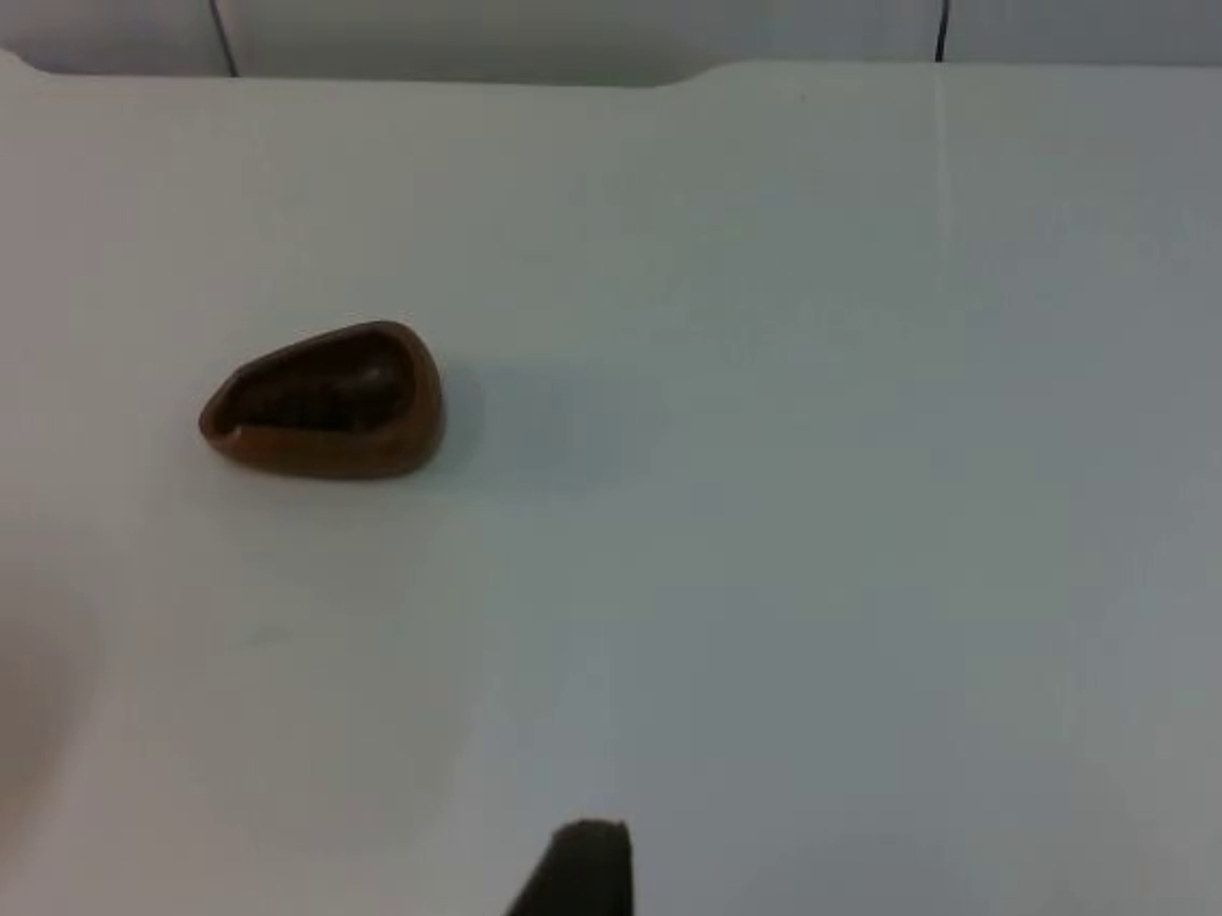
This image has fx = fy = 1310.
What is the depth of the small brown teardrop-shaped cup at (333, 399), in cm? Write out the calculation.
Real size ≈ 9.0 cm
Endpoints: (210, 399), (442, 399)
Apparent size = 442 - 210 = 232 px
Distance = focal length × real size / apparent size = 1310 × 9.0 / 232 = 50.8 cm
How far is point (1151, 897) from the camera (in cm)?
40.9
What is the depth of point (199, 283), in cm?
61.6
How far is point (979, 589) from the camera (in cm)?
48.9
